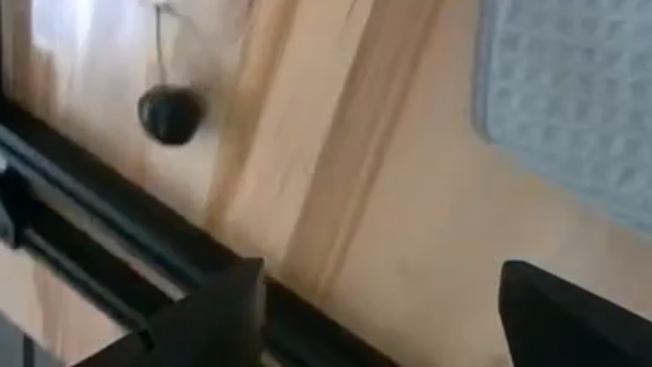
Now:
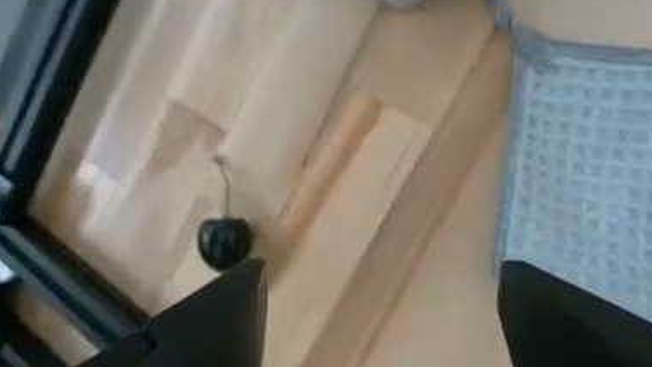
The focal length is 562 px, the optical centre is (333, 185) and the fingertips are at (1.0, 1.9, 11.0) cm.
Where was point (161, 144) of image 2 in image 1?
out of view
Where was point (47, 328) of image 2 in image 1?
[59, 206]
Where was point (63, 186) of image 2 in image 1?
[24, 56]
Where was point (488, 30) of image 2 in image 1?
out of view
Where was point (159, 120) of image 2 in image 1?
out of view
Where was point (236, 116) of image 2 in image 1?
out of view
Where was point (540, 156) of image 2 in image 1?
out of view
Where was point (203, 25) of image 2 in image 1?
out of view
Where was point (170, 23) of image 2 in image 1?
out of view
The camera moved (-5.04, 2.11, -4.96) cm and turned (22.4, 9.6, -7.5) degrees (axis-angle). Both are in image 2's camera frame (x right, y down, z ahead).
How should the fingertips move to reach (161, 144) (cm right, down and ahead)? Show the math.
Match in image 1: out of view, so can't triangulate
Depth ≈ 28.2 cm
Right of the camera = (x − centre x) × depth / focal length = (161 − 333) × 28.2 / 562 = -8.6 cm
Down from the camera = (y − centre y) × depth / focal length = (144 − 185) × 28.2 / 562 = -2.1 cm
From the fingertips = (right, down, depth) − fingertips = (-8.6, -2.1, 28.2) − (1.0, 1.9, 11.0) = (-9.6, -4.0, 17.2) cm
Would closing now pinch that exact spot? no
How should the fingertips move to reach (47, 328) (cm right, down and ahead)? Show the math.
Match in image 1: (59, 206)
Lens distortion: small
With the camera's turn undone = (59, 206) rotated by (-22.4, -9.6, 7.5) degrees = (-119, 405)
Shift in x = -119 − 47 = -166 px
Pixels from centre = -119 − 333 = -452 px
Depth = (focal length × move right − pixels from centre × move ahead) / shift = (562 × (-5.04) − (-452) × (-4.96)) / (-166) = (-2832.48 − 2241.92) / (-166) = -5074.4 / (-166) = 30.6 cm
Right of the camera ≈ -15.8 cm
Down from the camera ≈ 7.8 cm
From the fingertips = (right, down, depth) − fingertips = (-15.8, 7.8, 30.6) − (1.0, 1.9, 11.0) = (-16.8, 5.9, 19.6) cm
Would closing now pinch that exact spot? no
